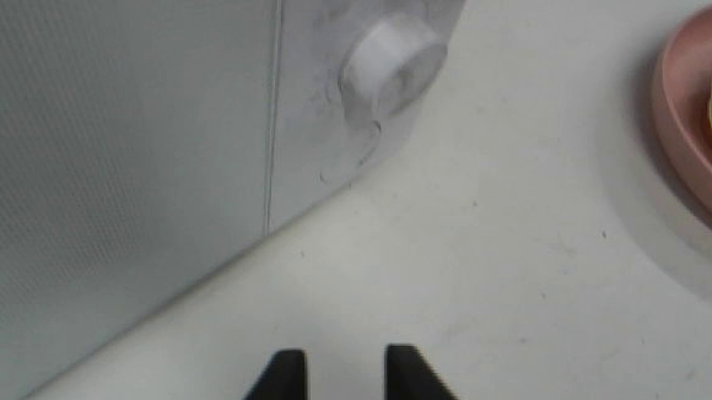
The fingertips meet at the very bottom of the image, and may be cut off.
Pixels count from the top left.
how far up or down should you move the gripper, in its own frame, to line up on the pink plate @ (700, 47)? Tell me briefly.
Just 4.1 cm up.

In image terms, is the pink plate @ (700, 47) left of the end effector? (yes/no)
No.

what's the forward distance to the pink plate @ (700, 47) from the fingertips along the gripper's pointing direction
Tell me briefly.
Close to 31.9 cm.

